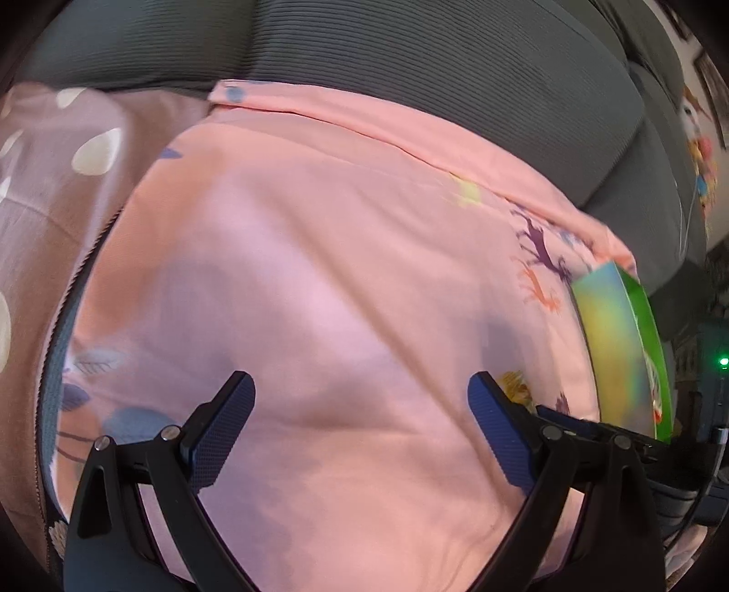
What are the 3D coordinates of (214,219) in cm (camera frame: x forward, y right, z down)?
(17.1, -10.6, -5.5)

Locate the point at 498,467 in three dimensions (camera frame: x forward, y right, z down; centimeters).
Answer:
(15.2, 9.2, 11.8)

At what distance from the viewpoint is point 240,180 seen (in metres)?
0.194

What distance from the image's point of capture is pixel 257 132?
8.52 inches

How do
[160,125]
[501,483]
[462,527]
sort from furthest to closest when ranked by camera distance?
[160,125] > [501,483] > [462,527]

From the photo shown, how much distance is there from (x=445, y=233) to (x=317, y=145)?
15.3 cm

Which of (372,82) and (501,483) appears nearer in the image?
(501,483)

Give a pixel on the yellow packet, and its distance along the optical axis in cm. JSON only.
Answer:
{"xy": [515, 387], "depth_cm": 18.9}

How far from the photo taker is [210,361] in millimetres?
130

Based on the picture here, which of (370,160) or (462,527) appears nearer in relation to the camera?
(462,527)

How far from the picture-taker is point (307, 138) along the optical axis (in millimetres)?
247

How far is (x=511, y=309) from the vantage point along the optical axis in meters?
0.229

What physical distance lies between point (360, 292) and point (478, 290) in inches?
4.26

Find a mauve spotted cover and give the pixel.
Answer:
(55, 182)

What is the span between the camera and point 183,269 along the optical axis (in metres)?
0.147

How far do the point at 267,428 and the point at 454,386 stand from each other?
4.72 inches

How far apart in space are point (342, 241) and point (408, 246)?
5.4cm

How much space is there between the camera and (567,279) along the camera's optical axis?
30.0 cm

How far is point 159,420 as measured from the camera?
0.335 feet
